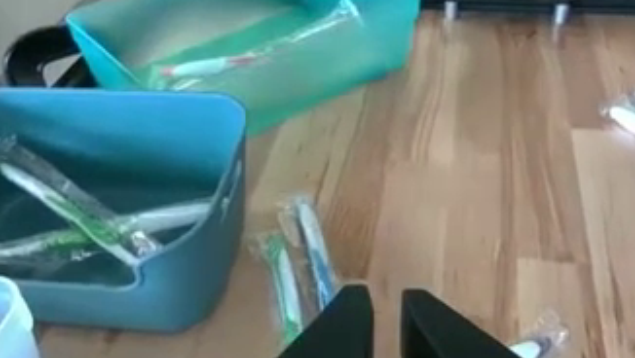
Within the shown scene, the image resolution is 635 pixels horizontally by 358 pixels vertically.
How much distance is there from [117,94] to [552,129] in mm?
317

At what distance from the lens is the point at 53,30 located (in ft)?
1.848

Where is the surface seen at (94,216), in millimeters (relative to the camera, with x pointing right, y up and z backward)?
(-140, -24, -396)

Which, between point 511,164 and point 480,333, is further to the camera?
point 511,164

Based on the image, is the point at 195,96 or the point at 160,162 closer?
the point at 195,96

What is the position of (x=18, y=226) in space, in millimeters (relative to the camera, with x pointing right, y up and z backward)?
(-201, -32, -423)

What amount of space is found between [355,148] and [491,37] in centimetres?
21.5

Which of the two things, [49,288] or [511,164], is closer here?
[49,288]

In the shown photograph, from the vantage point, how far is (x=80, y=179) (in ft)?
1.457

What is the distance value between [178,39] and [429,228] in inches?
13.17

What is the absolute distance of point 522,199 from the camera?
42.3cm

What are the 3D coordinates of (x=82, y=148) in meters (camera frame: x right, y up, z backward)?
(-0.161, 0.020, -0.437)

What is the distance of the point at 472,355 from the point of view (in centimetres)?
7.8

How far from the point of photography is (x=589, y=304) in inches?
13.81

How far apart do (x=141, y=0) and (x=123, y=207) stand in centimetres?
24.2

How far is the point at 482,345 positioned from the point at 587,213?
1.191 ft

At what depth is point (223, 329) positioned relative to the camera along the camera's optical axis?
0.354 meters

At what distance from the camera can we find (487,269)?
376 mm

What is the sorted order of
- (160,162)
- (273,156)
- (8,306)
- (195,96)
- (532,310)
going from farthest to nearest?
1. (273,156)
2. (160,162)
3. (195,96)
4. (532,310)
5. (8,306)

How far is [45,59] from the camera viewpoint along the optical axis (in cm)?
57.0

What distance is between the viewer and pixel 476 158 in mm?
462

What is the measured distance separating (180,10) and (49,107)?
226mm

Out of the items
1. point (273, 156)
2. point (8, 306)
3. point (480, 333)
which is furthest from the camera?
point (273, 156)
